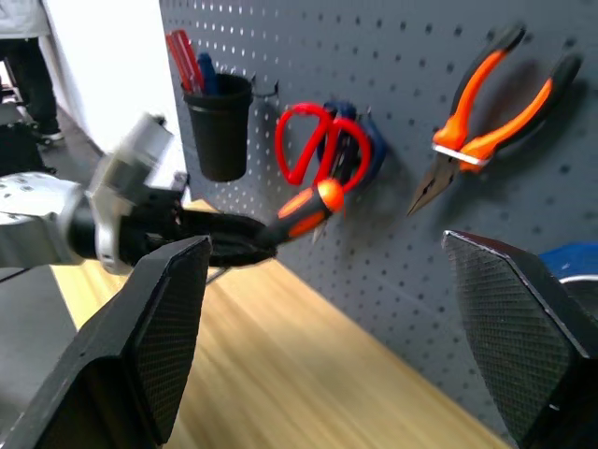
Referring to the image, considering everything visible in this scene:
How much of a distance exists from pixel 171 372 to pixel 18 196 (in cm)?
26.8

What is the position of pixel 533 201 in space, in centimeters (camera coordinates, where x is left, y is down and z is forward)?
(-17.7, -1.6, 26.9)

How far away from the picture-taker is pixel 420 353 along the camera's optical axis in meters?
0.447

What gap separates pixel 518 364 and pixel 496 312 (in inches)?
0.44

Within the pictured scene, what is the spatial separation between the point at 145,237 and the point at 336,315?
12.24 inches

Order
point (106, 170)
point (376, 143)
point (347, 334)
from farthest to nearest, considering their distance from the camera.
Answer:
point (347, 334)
point (376, 143)
point (106, 170)

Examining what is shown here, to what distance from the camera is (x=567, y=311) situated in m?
0.064

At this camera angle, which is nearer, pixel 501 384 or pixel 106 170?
pixel 501 384

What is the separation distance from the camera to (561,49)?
0.225 m

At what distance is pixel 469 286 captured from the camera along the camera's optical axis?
9.2 centimetres

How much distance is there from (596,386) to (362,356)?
41.4 centimetres

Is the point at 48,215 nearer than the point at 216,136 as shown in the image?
Yes

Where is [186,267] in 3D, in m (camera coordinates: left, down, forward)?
(0.025, 0.010, 0.084)

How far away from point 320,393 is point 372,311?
0.129m

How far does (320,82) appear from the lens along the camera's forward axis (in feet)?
1.300

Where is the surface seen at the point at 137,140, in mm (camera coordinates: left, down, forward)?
(100, -53, 233)

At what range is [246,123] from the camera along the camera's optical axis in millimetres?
443

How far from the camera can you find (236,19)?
1.537ft

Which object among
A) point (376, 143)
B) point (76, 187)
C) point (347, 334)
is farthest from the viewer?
point (347, 334)

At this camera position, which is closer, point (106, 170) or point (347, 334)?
point (106, 170)

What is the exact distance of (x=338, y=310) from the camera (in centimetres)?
53.6

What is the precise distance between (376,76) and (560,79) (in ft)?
0.505

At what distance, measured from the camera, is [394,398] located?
405 millimetres
